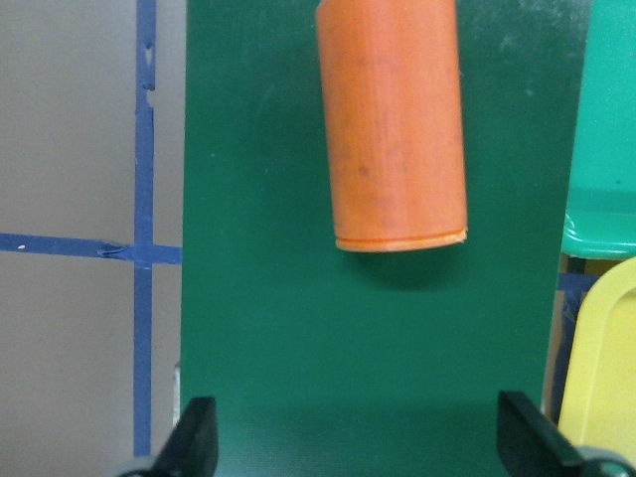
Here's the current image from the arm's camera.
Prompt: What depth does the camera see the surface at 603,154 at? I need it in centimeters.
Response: 24.3 centimeters.

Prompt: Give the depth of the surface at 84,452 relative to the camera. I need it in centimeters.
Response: 27.2 centimeters.

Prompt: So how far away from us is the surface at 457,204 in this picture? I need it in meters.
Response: 0.149 meters.

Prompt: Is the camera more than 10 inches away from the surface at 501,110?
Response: No.

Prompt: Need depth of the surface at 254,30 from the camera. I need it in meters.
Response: 0.170 meters.

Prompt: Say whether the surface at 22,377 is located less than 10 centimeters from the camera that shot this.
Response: No.

